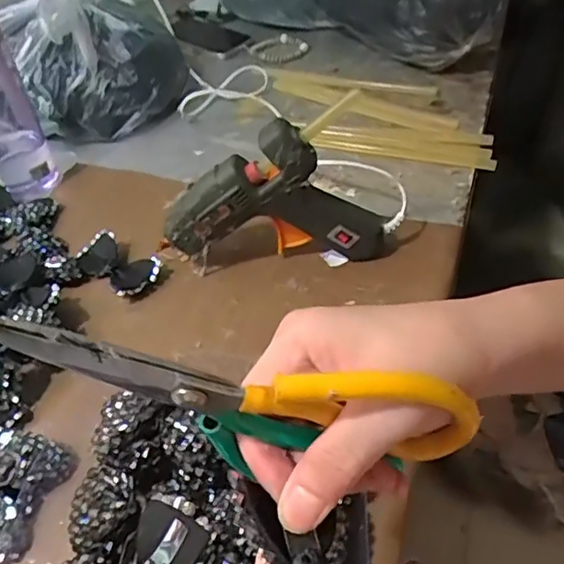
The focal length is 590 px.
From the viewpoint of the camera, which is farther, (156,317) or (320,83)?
(320,83)

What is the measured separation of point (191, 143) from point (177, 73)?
5.21 inches

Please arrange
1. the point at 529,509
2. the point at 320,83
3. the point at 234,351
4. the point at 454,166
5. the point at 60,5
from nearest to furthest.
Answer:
the point at 234,351 < the point at 454,166 < the point at 60,5 < the point at 320,83 < the point at 529,509

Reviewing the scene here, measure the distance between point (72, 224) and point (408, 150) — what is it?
1.319 ft

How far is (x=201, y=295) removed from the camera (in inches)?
21.93

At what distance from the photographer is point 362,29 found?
0.869 metres

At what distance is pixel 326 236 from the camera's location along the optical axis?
21.66 inches

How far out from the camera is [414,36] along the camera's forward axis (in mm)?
809

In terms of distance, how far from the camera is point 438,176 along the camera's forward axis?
0.663m

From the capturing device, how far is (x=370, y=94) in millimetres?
792

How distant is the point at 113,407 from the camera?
0.402 meters

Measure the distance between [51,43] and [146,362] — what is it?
694 mm

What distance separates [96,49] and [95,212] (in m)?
0.236

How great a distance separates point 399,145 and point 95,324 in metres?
0.412

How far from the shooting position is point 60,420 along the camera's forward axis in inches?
18.54

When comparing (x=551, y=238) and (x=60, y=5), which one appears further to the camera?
(x=551, y=238)

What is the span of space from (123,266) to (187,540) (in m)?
0.316

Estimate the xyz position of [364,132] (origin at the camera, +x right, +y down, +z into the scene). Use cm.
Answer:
(10.2, -18.3, 73.5)

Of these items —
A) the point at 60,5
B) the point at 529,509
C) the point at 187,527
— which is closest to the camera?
the point at 187,527

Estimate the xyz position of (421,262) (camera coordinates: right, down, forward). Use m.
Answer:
(0.132, -0.018, 0.557)

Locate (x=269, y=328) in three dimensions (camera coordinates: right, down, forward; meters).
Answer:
(-0.011, 0.042, 0.524)

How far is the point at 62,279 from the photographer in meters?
0.573

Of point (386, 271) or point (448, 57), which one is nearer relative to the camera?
point (386, 271)
